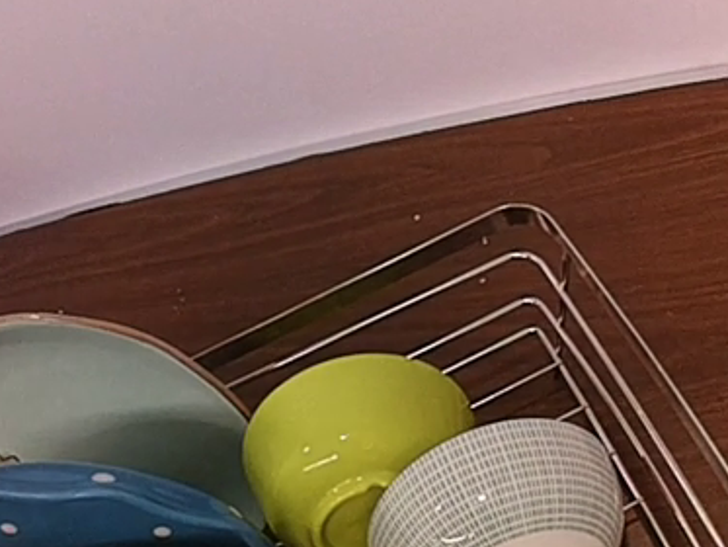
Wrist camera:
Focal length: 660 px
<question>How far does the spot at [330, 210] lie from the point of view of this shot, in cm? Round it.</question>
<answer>52 centimetres</answer>
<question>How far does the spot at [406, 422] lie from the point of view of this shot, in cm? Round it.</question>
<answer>27 centimetres</answer>
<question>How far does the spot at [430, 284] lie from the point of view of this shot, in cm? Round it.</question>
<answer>44 centimetres</answer>
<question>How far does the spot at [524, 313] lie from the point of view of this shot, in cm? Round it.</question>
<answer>40 centimetres</answer>
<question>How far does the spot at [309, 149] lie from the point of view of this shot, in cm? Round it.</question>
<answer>59 centimetres</answer>
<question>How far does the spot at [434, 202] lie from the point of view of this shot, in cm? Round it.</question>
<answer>49 centimetres</answer>
